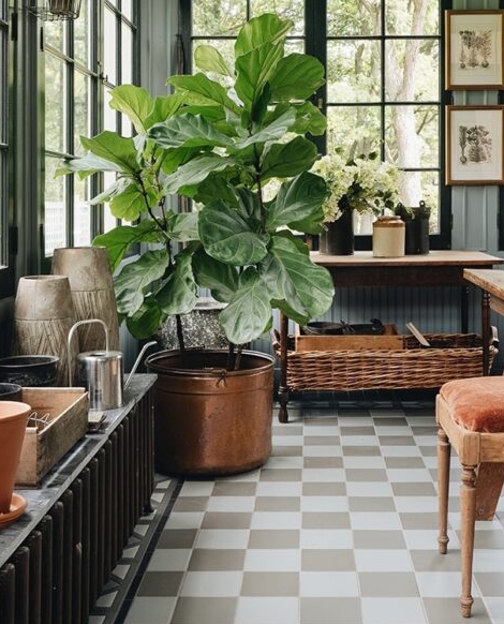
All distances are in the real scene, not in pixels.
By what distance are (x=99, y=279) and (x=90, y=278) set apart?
33mm

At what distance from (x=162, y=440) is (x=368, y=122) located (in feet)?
8.22

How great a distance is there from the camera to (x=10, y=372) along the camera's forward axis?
8.43 feet

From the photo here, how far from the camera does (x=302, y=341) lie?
4.68 metres

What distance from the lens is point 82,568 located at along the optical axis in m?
2.22

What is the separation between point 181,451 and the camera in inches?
144

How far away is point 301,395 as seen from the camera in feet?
17.1

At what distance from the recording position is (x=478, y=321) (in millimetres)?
5280

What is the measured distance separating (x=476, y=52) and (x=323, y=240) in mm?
1517

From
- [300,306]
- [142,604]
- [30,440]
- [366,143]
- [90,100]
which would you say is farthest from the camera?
[366,143]

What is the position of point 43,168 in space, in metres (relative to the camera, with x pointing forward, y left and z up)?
(3.23, 0.76, 0.52)

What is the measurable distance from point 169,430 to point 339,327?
1.57m

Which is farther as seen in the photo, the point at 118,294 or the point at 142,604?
the point at 118,294

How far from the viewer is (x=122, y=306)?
3.39 meters

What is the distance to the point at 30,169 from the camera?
309 cm

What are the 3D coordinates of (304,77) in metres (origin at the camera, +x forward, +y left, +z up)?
(3.39, -0.20, 0.92)

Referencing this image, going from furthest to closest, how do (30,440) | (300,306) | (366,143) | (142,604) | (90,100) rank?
1. (366,143)
2. (90,100)
3. (300,306)
4. (142,604)
5. (30,440)

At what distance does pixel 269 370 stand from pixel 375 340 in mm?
1066

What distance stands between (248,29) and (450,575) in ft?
7.16

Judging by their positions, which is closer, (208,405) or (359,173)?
(208,405)

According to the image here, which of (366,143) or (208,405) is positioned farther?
(366,143)

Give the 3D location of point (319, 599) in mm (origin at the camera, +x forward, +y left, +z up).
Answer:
(2586, -196, -826)

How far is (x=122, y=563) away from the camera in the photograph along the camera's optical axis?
286cm
